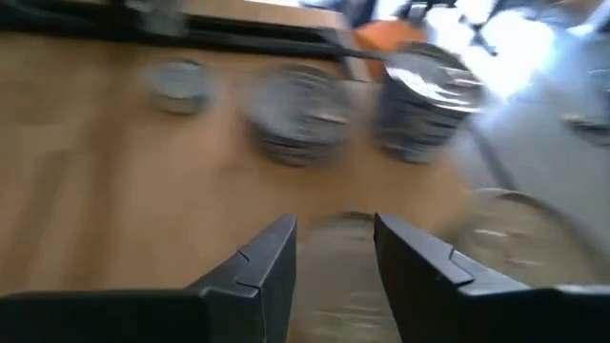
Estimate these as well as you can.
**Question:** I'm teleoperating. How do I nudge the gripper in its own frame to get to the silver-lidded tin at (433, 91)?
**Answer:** right 3.0 in, up 1.3 in and forward 5.2 in

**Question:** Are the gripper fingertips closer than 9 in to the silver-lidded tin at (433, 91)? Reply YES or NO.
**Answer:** YES

